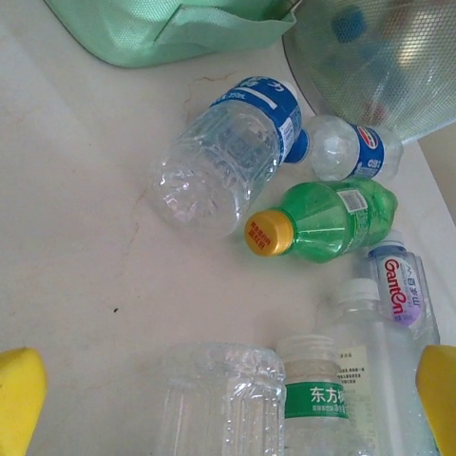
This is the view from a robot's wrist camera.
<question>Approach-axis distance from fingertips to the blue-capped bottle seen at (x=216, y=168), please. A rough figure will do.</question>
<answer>Approx. 5 inches.</answer>
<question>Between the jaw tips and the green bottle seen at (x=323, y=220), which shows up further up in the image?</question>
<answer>The green bottle seen at (x=323, y=220).</answer>
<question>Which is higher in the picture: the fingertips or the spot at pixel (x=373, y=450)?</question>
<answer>The fingertips.</answer>
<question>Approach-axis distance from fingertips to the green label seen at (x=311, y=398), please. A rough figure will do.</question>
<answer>Approx. 3 inches.</answer>
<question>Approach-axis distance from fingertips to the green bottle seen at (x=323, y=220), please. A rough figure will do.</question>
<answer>Approx. 6 inches.</answer>
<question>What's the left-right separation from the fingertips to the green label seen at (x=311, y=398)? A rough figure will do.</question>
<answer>Right by 2 inches.</answer>
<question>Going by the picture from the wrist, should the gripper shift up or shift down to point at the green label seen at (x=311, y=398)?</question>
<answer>Down.</answer>
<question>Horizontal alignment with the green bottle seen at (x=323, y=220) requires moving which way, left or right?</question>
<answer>Right.</answer>
